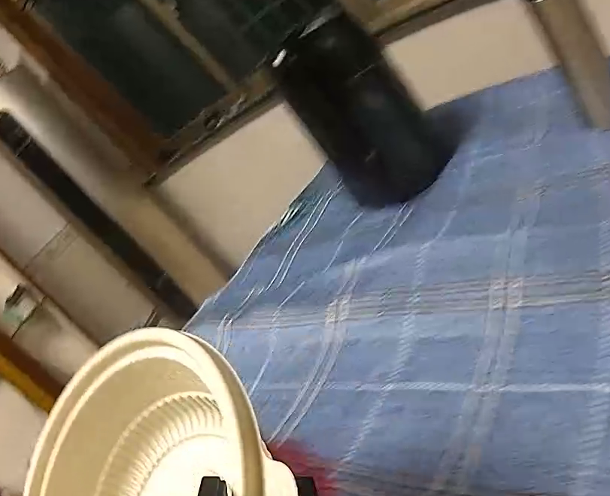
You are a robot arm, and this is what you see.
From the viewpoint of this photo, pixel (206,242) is 91.9 in away.
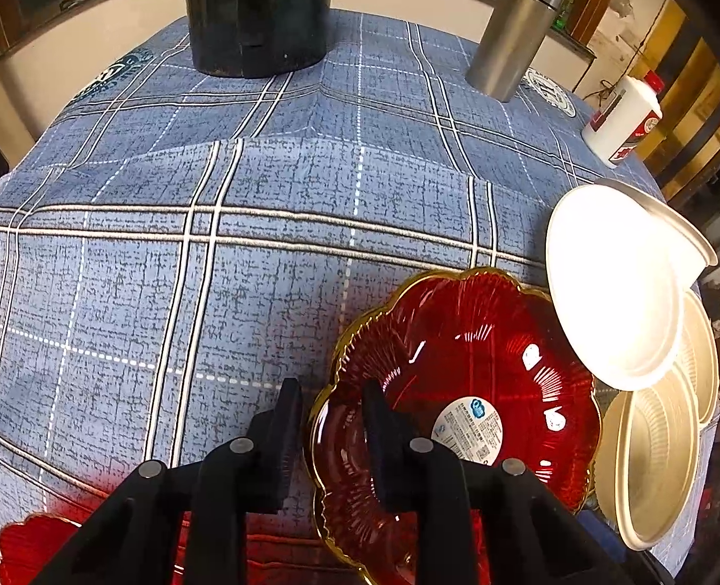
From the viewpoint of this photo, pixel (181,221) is 5.3 in away.
